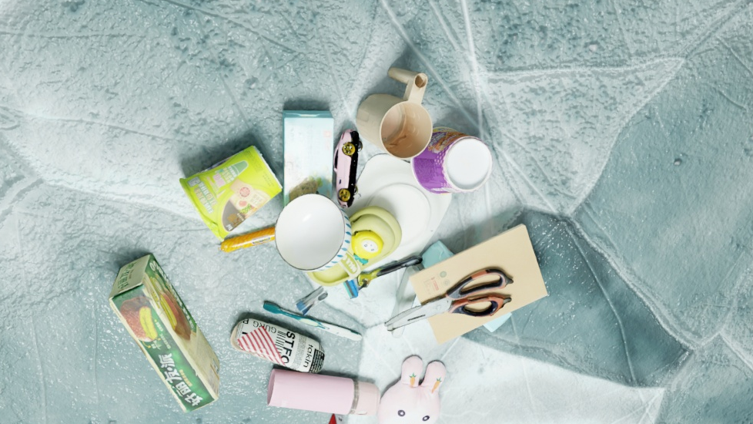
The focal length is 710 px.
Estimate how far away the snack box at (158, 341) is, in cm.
113.4
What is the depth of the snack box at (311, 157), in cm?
109.1
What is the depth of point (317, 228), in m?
1.03
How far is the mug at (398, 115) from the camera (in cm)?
104.7
